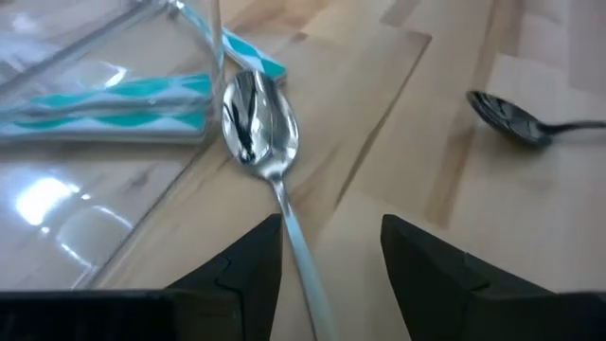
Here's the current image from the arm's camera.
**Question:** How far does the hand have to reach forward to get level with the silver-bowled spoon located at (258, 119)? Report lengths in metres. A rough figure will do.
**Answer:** 0.05 metres

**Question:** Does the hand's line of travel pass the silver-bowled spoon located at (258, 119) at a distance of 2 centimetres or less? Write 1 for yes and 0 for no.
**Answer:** 0

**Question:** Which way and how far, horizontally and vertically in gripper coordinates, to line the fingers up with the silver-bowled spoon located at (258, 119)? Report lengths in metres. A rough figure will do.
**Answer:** 0.03 metres left and 0.03 metres up

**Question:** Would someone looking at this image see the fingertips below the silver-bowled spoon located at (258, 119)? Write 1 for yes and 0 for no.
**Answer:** 1

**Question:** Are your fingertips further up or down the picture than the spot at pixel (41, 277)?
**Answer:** up

